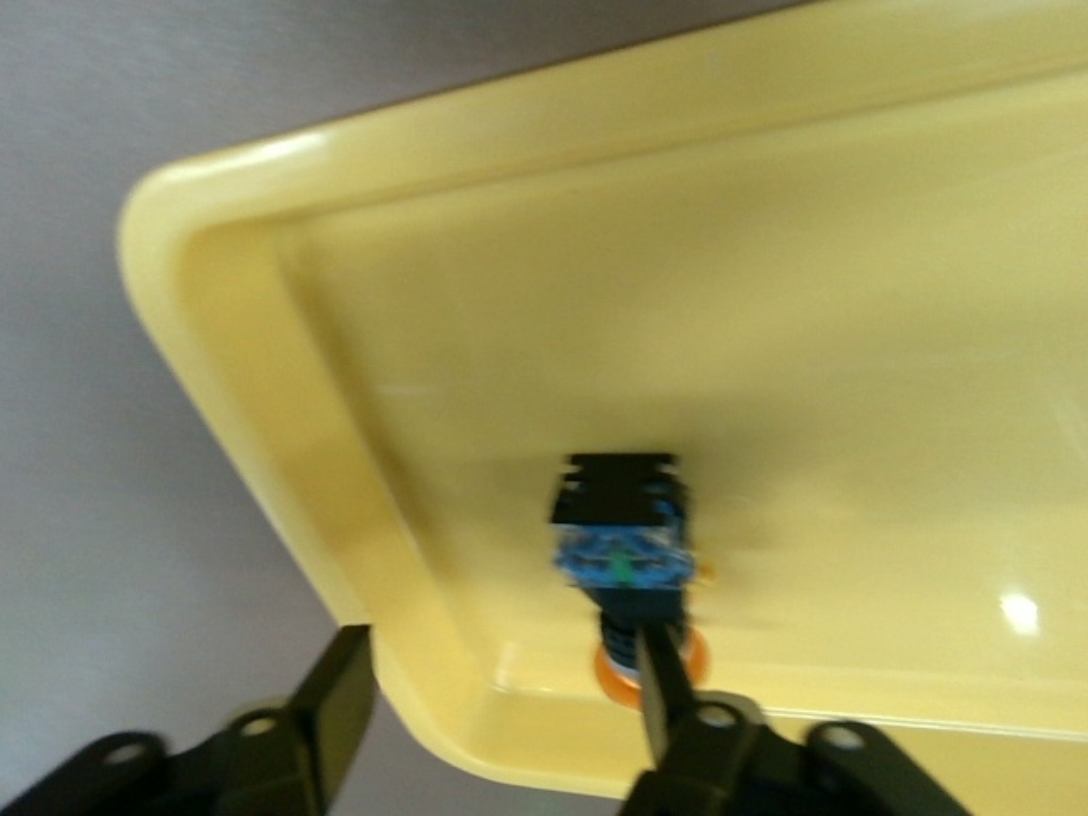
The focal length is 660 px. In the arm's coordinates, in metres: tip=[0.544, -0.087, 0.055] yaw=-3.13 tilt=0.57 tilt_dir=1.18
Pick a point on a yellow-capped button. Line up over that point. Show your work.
Yellow-capped button: at (624, 541)
Going straight down, the gripper lands at: (556, 492)
Error right in the picture ≈ 0.025 m
Error up in the picture ≈ 0.014 m, ignoring height (the point only appears below the landing spot because of the viewpoint)
Picture right, in the arm's axes = (cos(yaw), sin(yaw)) = (cos(-3.13), sin(-3.13)) = (-1.000, -0.012)
Picture up, in the arm's axes = (-sin(yaw), cos(yaw)) = (0.012, -1.000)
Move = error right × picture right + error up × picture up = 0.025 × (-1.000, -0.012) + 0.014 × (0.012, -1.000) = (-0.025, -0.014) m
Goal = tip + move = (0.544, -0.087) + (-0.025, -0.014) = (0.519, -0.101) m
Distance to move = √((-0.025)² + (-0.014)²) = 0.029 m
Lined up before moving (within 0.02 m)? 0.029 ≥ 0.02, so no
